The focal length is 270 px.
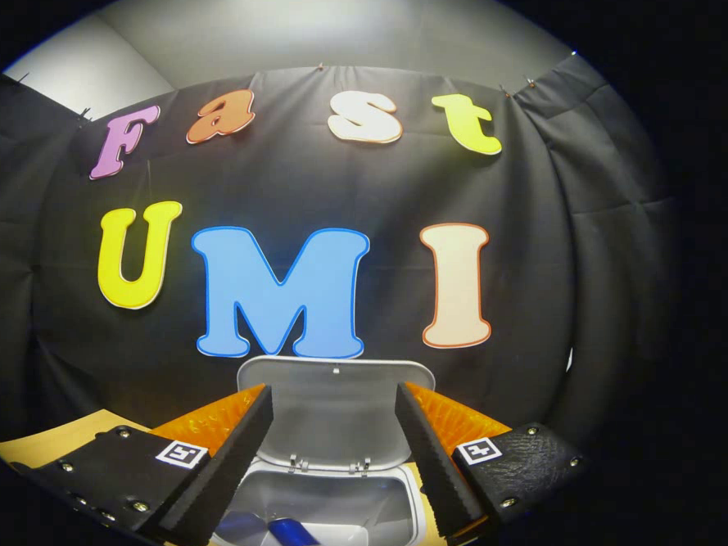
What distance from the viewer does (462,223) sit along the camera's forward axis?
1.717 feet

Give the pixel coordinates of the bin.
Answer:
(325,512)

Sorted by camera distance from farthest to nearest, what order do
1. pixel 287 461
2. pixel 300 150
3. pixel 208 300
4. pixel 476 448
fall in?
1. pixel 300 150
2. pixel 208 300
3. pixel 287 461
4. pixel 476 448

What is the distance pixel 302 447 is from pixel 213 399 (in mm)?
330

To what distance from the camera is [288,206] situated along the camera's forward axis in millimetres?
485

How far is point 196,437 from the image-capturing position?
0.223 feet

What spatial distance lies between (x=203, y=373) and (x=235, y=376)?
7.5cm

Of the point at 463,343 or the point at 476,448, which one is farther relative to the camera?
the point at 463,343

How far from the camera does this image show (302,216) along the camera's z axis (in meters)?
0.487

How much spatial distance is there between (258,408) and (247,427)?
2.3 cm

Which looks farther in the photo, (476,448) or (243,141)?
(243,141)

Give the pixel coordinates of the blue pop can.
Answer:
[292, 534]

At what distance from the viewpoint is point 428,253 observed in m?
0.508

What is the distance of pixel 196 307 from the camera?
440 mm

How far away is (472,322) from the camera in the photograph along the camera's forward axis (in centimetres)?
50.6

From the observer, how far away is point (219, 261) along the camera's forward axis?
1.484 feet

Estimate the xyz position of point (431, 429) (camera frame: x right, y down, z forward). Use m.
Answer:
(0.032, 0.077, 0.093)

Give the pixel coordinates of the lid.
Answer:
(335, 409)

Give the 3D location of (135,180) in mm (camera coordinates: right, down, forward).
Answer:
(-579, -282, 438)

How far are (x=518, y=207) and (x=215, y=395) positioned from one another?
845mm
